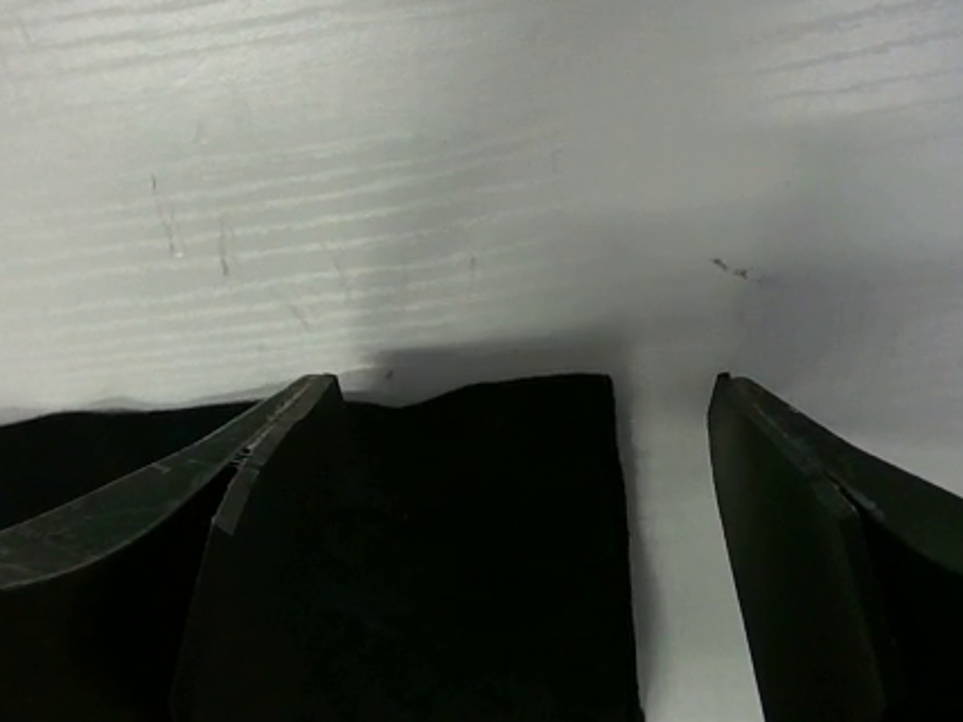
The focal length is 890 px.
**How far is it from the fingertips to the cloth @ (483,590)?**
0.044 m, roughly.

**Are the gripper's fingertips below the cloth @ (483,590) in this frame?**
No.

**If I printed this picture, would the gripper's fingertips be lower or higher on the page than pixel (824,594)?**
The gripper's fingertips are higher in the picture.

